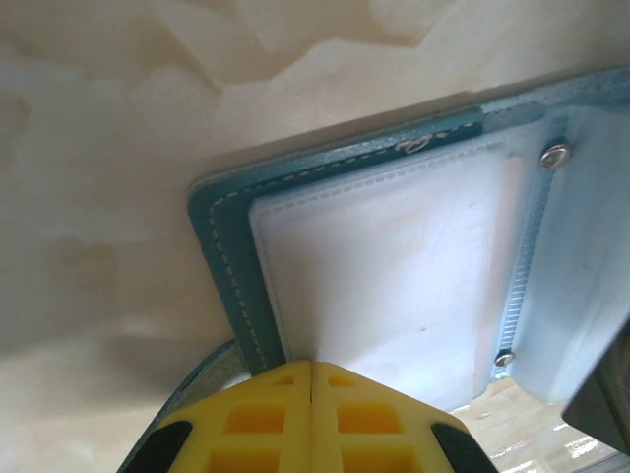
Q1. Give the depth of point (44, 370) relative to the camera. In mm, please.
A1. Approximately 79 millimetres.

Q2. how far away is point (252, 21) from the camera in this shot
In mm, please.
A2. It's about 57 millimetres away.

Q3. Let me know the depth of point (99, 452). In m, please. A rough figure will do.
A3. Close to 0.10 metres.

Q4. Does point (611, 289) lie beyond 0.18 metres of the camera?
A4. no

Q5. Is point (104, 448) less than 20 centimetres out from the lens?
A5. yes

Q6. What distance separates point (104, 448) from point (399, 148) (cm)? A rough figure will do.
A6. I'd say 10 centimetres.

